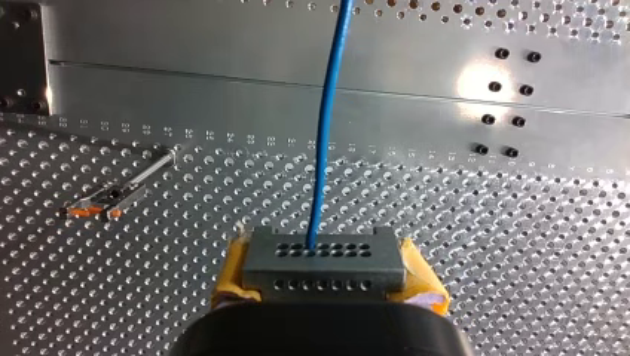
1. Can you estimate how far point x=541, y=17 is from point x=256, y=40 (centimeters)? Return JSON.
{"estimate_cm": 25.9}
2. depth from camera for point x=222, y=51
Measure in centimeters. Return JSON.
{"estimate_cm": 41.2}
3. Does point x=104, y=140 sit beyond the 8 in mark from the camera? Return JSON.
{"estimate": true}
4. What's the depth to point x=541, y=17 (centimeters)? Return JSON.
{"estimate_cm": 40.5}
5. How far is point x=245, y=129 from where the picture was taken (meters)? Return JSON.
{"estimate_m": 0.434}
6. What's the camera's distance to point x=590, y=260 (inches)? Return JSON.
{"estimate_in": 18.9}
